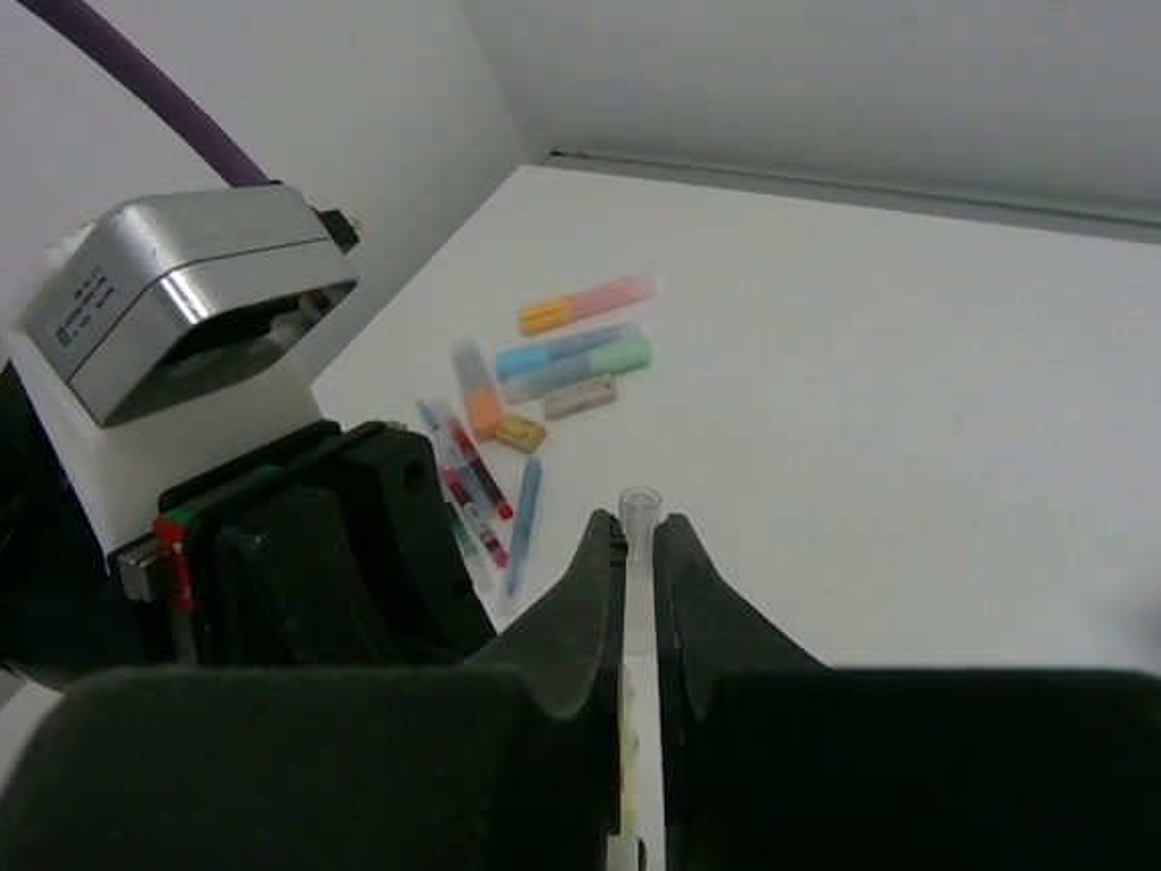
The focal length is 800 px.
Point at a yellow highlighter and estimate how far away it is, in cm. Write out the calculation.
Pixel: (554, 312)
Edges: (520, 323), (653, 280)
Size in the image = sqrt((653 - 520)**2 + (323 - 280)**2) = 140 px
True size ~ 11.5 cm
Depth = focal length * true size / size in the image = 800 * 11.5 / 140 = 65.7 cm
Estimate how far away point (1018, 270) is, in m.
0.56
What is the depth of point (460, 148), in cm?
88.7
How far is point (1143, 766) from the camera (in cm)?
3.2
